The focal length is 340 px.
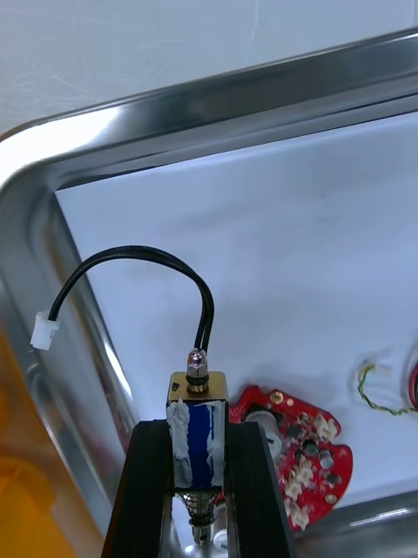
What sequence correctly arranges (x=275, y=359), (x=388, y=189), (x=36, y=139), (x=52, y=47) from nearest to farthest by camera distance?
(x=36, y=139) → (x=52, y=47) → (x=388, y=189) → (x=275, y=359)

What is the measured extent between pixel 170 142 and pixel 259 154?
0.039 m

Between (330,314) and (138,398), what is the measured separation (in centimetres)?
9.9

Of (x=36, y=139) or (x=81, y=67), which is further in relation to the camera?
(x=81, y=67)

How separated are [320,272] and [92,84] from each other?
0.116m

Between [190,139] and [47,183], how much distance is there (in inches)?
2.05

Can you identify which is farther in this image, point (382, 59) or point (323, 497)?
point (323, 497)

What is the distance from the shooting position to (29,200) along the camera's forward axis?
4.54 inches

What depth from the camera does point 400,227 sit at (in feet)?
0.476

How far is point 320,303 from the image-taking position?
0.507 ft

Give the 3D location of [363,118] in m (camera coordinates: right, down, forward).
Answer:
(0.062, -0.058, 0.128)

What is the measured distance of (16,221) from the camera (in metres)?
0.113

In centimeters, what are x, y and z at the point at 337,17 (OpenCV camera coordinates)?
(4.8, -8.9, 11.9)

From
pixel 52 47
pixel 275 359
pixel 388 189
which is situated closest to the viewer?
pixel 52 47

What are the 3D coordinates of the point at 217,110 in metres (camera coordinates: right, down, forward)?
(0.005, -0.045, 0.096)

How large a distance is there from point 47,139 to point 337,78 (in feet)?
0.275

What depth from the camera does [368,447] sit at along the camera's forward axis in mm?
188

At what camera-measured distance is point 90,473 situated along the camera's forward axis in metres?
0.146

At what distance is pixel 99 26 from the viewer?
0.375 feet

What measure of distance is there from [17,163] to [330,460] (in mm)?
183

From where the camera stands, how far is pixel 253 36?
0.119m

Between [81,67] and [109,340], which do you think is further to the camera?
[109,340]

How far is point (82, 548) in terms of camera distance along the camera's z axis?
0.200 meters
